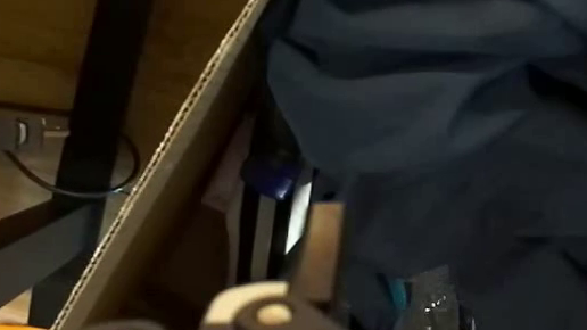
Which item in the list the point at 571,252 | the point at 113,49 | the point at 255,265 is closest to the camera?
the point at 571,252

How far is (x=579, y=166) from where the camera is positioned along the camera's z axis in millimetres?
388

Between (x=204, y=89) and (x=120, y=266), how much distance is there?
109mm

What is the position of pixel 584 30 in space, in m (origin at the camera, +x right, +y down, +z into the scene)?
(0.121, -0.056, 0.334)

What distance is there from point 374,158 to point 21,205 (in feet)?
3.556

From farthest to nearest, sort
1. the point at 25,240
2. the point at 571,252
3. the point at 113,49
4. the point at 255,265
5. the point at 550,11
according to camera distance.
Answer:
the point at 113,49, the point at 25,240, the point at 255,265, the point at 571,252, the point at 550,11

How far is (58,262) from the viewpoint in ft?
3.853

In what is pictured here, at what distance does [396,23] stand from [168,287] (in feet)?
0.985

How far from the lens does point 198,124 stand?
14.20 inches

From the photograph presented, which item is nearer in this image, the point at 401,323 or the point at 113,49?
the point at 401,323

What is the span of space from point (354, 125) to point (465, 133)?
1.96 inches

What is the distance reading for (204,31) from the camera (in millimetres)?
1364

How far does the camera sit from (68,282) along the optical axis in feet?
4.356

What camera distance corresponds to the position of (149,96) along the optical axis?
137.1 cm

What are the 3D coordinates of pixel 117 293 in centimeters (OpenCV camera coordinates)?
(-8.9, 6.6, 45.1)

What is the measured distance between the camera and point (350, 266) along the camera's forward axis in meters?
0.430

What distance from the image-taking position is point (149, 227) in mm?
419

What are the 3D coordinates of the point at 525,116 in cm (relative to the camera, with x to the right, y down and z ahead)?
(10.6, -2.2, 37.2)

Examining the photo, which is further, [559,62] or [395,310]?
[395,310]

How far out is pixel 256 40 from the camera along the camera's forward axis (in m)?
0.380

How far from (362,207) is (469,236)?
2.19 inches

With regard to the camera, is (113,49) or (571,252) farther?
(113,49)

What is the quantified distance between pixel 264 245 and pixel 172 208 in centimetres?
10.1
